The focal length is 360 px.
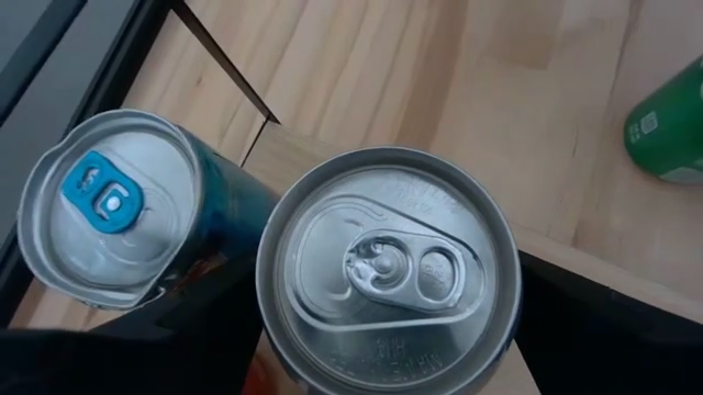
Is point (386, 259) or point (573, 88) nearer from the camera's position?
point (386, 259)

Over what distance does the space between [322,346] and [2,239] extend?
0.34 metres

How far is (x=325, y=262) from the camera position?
0.08 m

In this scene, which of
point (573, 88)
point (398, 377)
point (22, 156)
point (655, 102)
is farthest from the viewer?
point (22, 156)

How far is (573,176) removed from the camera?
250 millimetres

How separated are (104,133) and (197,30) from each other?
3.54 inches

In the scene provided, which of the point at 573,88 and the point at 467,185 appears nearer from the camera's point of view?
the point at 467,185

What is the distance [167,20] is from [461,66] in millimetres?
277

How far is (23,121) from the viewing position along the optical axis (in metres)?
0.32

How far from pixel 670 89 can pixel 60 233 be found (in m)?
0.29

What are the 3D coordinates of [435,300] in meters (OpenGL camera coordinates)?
(0.018, -0.021, -0.077)

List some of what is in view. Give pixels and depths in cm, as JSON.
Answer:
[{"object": "blue-tabbed can", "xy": [110, 206], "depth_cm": 8.7}]

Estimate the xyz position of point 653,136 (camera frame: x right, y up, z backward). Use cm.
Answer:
(18.3, 4.0, -21.5)

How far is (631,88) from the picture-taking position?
10.18 inches

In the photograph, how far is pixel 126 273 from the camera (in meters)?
0.09

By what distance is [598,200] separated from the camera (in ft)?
0.80

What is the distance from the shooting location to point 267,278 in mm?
82

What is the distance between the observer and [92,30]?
0.33 meters
